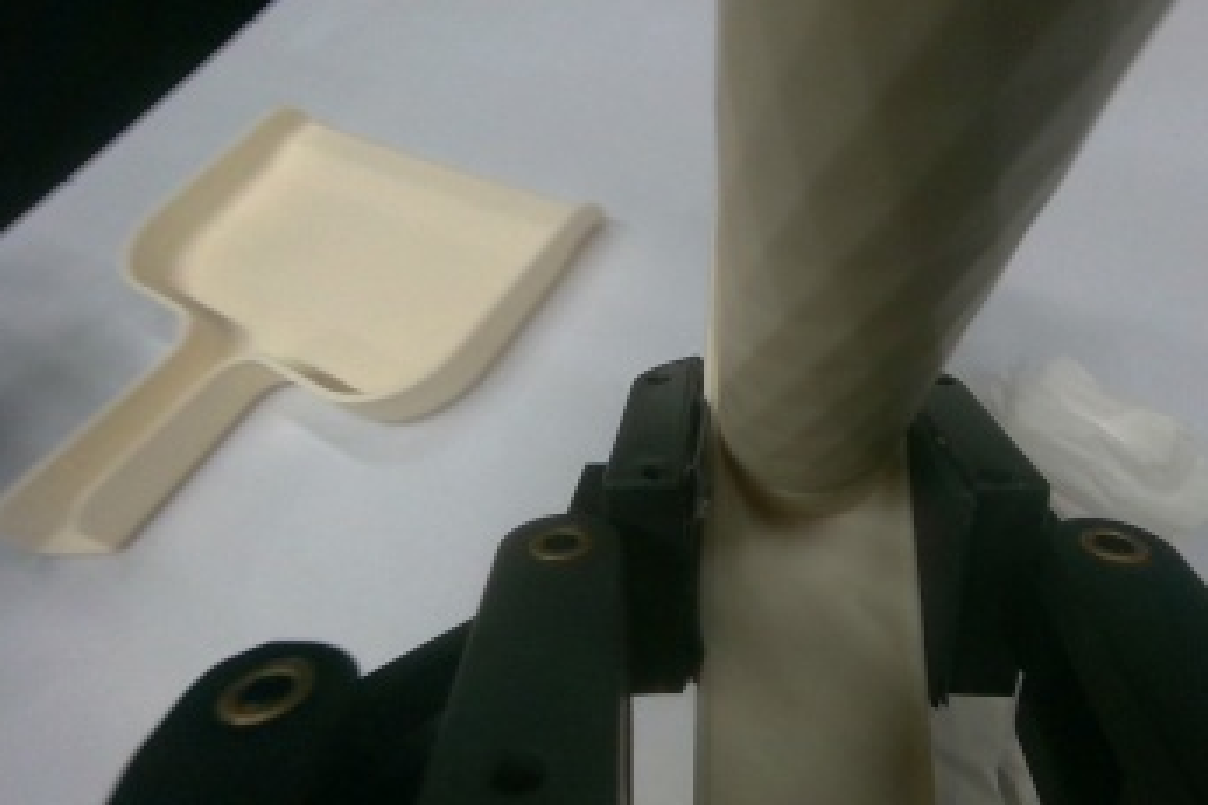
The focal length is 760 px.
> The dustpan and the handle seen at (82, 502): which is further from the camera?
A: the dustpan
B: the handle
A: the dustpan
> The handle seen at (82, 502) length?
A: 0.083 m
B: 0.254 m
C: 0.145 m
A: 0.083 m
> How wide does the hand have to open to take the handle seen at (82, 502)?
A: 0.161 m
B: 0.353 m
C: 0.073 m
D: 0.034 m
D: 0.034 m
